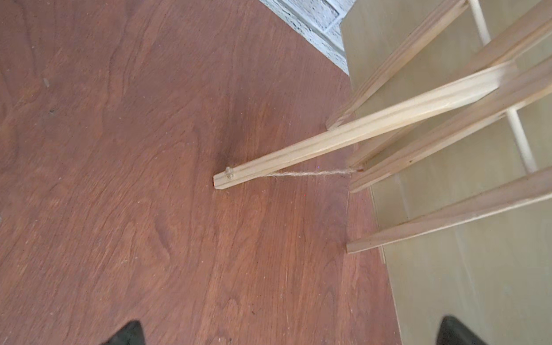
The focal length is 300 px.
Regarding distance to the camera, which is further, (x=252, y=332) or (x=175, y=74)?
(x=175, y=74)

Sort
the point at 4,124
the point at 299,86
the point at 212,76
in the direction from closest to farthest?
the point at 4,124, the point at 212,76, the point at 299,86

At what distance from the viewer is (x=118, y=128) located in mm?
300

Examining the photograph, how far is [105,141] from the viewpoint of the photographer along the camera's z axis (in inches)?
11.47

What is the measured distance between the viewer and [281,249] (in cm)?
36.6

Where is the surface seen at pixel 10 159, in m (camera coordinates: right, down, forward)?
(-0.212, -0.011, 0.252)

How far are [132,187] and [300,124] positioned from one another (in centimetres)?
23.8

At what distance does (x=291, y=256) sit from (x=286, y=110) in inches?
7.41

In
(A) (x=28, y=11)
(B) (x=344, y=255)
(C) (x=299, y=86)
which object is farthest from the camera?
(C) (x=299, y=86)

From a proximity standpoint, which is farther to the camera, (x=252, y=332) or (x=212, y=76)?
(x=212, y=76)

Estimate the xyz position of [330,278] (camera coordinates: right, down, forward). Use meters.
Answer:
(0.073, 0.130, 0.395)

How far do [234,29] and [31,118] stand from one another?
0.253m

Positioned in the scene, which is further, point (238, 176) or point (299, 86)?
point (299, 86)

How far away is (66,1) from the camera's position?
30.3cm

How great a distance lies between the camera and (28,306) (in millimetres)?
238

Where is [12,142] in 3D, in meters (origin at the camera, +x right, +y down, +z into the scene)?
(-0.213, -0.024, 0.255)

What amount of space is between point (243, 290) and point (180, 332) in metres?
0.070

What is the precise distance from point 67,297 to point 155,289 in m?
0.065

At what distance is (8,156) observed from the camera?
0.252m

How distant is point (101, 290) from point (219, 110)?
207mm

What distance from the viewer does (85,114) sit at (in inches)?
11.33

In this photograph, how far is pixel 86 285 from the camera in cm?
25.9

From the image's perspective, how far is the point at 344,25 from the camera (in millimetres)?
443
